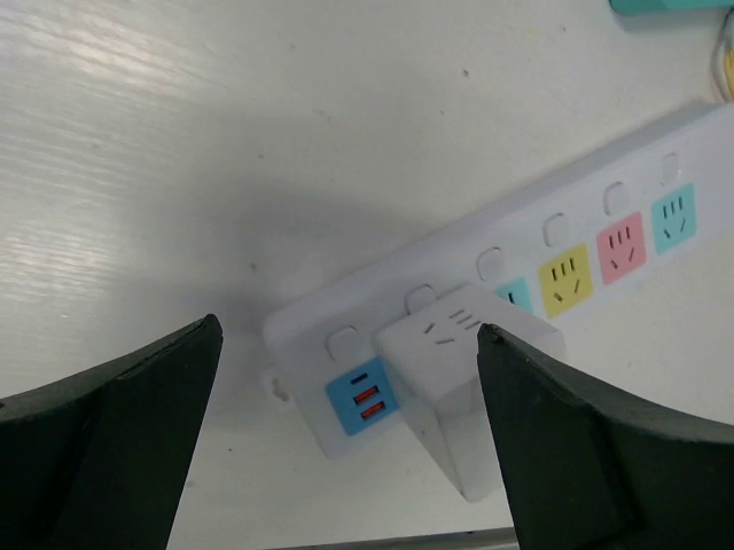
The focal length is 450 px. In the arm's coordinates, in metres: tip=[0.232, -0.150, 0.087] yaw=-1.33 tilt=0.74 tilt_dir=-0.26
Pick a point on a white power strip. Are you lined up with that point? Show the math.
White power strip: pixel (546, 246)
Going straight down, the gripper lands at: (290, 277)
Gap right in the image ≈ 0.128 m
Gap up in the image ≈ 0.012 m
Image right, in the arm's axes = (cos(yaw), sin(yaw)) = (cos(-1.33), sin(-1.33)) = (0.238, -0.971)
Image up, in the arm's axes = (-sin(yaw), cos(yaw)) = (0.971, 0.238)
Move = gap right · image right + gap up · image up = 0.128 · (0.238, -0.971) + 0.012 · (0.971, 0.238) = (0.042, -0.121) m
Goal = tip + move = (0.232, -0.150) + (0.042, -0.121) = (0.274, -0.271) m
Length of the move = √(0.042² + (-0.121)²) = 0.128 m
Lined up (within 0.02 m)? 0.128 ≥ 0.02, so no
